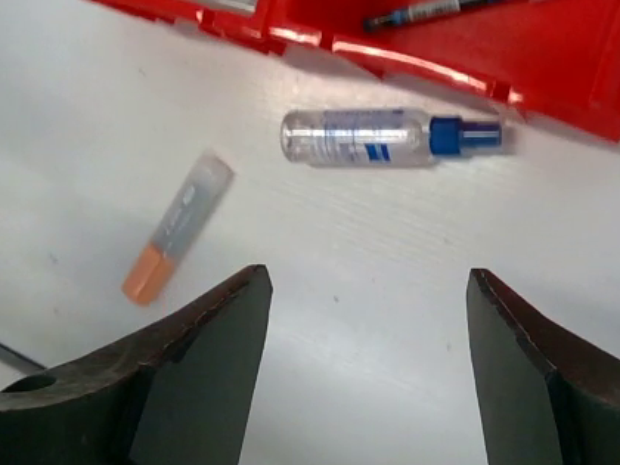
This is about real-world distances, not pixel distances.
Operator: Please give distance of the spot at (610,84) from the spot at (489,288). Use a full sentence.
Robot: The direct distance between the spot at (610,84) and the spot at (489,288) works out to 19.1 centimetres.
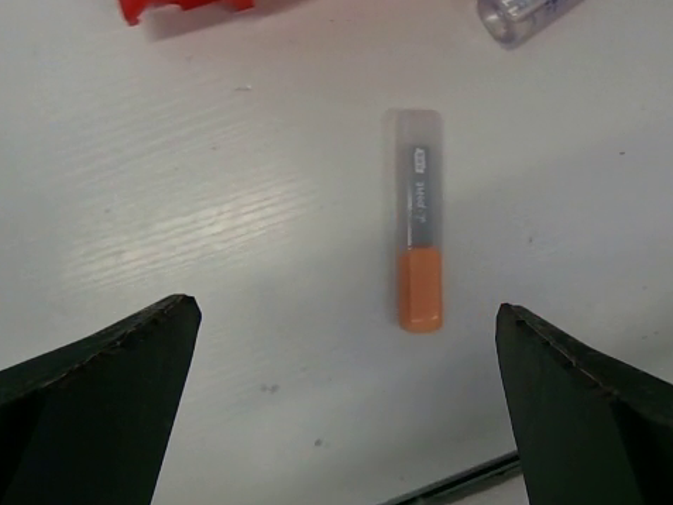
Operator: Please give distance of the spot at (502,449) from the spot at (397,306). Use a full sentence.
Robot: The direct distance between the spot at (502,449) and the spot at (397,306) works out to 10.1 centimetres.
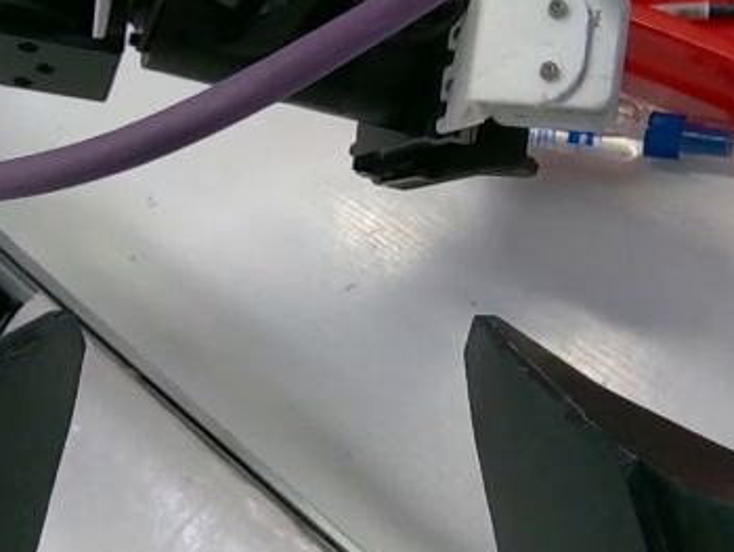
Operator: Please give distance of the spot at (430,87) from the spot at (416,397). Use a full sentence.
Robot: The direct distance between the spot at (430,87) and the spot at (416,397) works out to 18.7 centimetres.
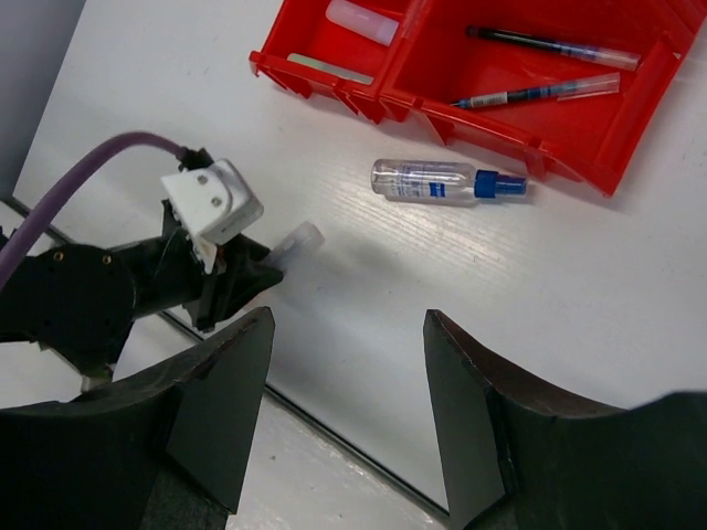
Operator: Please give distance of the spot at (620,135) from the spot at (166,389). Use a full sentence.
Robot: The direct distance between the spot at (620,135) and the spot at (166,389) works out to 32.4 centimetres.
